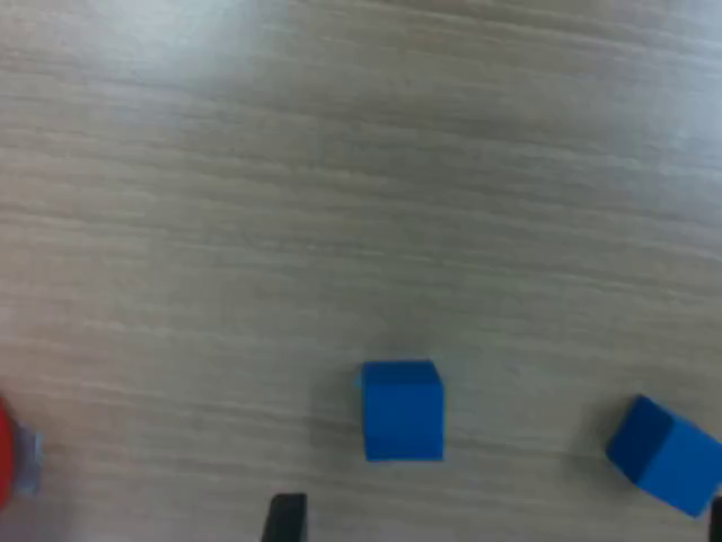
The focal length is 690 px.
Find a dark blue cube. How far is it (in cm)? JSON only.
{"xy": [402, 390], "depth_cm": 21.8}
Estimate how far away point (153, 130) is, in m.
0.23
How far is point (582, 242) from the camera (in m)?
0.24
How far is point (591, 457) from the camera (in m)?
0.25
